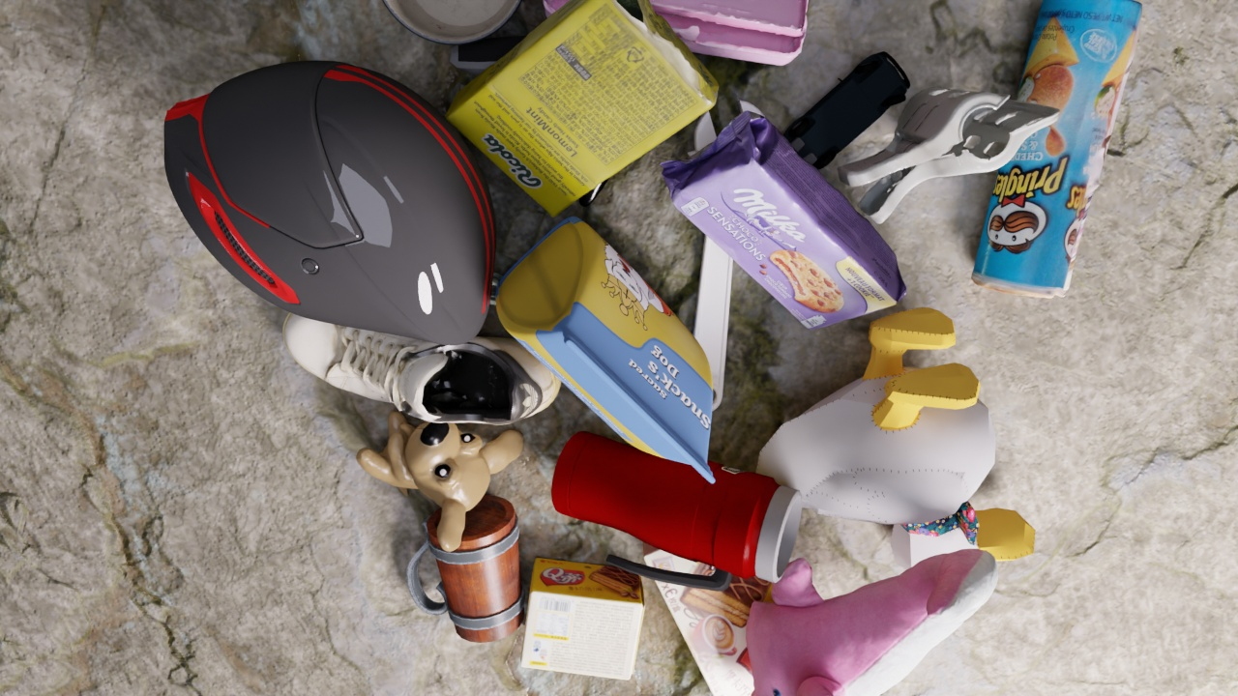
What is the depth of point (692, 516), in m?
0.70
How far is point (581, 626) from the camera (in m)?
0.80
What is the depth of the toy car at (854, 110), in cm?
71.6
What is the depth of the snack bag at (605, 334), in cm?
67.0
